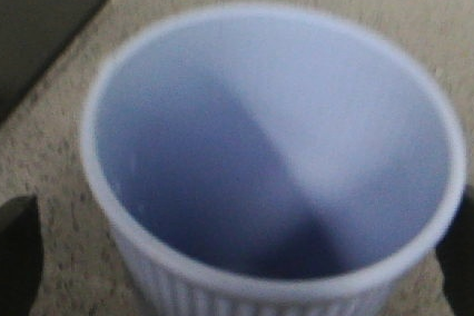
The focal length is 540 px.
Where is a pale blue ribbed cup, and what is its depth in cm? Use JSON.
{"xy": [274, 155], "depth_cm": 14.7}
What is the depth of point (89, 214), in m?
0.23
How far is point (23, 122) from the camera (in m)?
0.27
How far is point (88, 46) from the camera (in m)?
0.31
